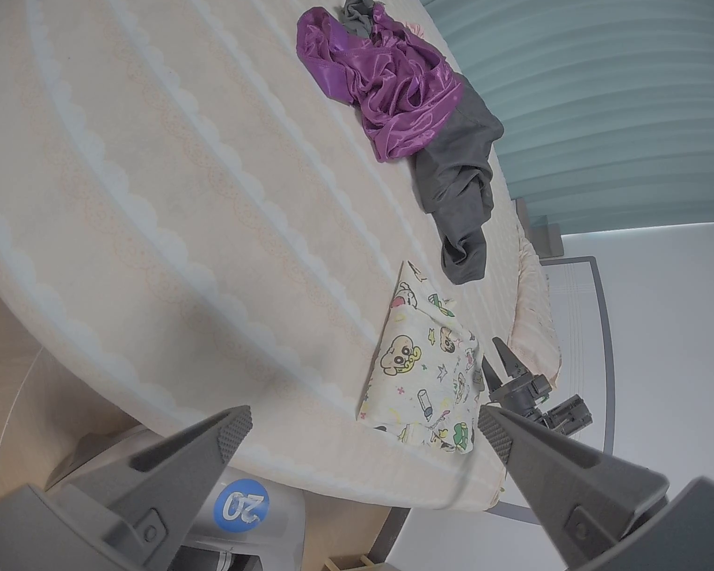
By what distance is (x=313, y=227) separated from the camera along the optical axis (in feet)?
0.696

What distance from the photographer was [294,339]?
188 mm

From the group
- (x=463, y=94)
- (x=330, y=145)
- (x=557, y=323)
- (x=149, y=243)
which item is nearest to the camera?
(x=149, y=243)

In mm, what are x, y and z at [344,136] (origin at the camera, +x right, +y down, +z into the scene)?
(-16, -171, 252)

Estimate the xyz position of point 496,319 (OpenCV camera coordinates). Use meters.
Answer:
(0.407, 0.097, 0.644)

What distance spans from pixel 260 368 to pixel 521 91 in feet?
5.565

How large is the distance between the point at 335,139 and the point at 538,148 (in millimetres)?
1591

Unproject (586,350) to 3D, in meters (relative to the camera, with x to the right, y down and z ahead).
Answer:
(1.102, 0.303, 0.859)

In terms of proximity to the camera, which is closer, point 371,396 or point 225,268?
point 225,268

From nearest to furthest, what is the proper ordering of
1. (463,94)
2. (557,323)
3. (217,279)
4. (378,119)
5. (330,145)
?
1. (217,279)
2. (330,145)
3. (378,119)
4. (463,94)
5. (557,323)

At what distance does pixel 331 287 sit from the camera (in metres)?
0.221

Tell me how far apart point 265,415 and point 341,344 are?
0.092 meters

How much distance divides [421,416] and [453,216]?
0.305 m

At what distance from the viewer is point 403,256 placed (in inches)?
12.22

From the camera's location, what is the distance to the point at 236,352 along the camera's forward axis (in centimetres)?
15.5

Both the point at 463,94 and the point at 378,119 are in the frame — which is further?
the point at 463,94

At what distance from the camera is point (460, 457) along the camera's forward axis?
0.425 metres

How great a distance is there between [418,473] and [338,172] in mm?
433

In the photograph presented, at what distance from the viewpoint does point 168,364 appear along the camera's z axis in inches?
4.82

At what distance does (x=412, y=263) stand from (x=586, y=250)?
169.9 centimetres

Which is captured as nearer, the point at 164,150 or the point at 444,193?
the point at 164,150

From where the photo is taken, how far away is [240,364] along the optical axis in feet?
0.511

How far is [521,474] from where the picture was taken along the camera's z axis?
58 millimetres
